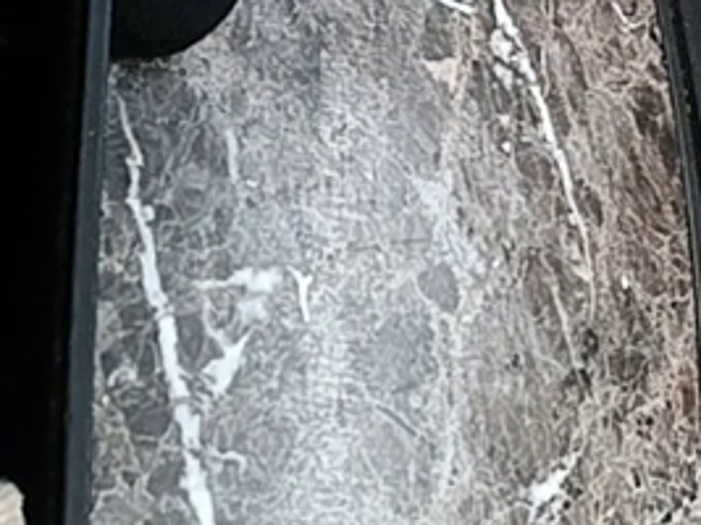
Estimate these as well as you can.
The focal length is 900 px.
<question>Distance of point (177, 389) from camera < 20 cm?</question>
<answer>No.</answer>
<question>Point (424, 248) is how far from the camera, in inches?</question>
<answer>12.0 in.</answer>
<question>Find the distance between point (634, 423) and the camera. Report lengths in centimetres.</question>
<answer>32.7 cm.</answer>
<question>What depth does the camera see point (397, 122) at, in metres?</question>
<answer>0.315 m.</answer>
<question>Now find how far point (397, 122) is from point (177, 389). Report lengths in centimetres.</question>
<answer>12.5 cm.</answer>
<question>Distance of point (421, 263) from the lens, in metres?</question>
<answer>0.303 m.</answer>
